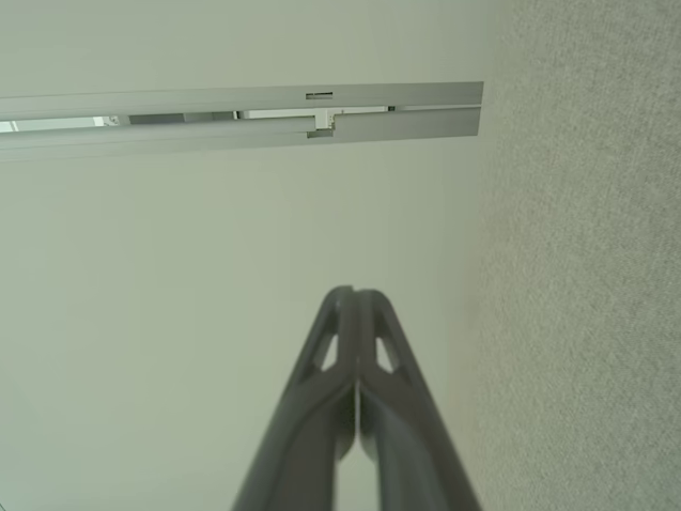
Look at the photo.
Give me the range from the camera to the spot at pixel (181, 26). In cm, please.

About 64.6 centimeters.

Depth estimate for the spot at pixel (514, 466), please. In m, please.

It's about 0.342 meters away.

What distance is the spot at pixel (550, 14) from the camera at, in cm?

Estimated at 27.0 centimeters.

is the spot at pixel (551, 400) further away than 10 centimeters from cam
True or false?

True

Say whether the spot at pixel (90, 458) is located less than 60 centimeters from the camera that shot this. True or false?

False

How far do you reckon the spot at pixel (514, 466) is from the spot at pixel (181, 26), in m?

Looks like 0.602 meters.

